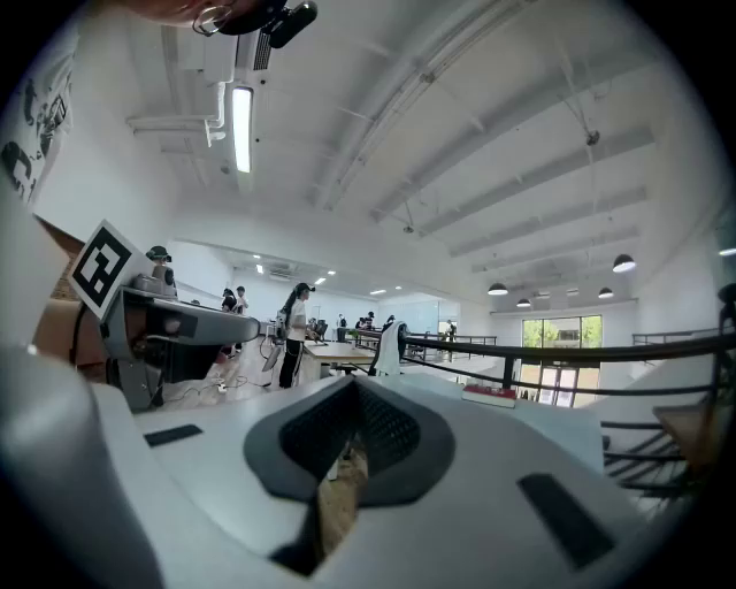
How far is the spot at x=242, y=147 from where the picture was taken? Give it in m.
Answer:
Around 1.35 m.
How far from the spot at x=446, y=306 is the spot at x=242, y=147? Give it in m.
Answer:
Around 6.49 m.
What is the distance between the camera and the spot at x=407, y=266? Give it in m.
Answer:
Around 4.48 m.
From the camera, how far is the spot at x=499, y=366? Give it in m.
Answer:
Around 5.49 m.
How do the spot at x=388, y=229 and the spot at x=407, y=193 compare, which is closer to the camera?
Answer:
The spot at x=407, y=193.
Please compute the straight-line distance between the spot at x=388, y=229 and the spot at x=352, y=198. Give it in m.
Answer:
Around 1.28 m.
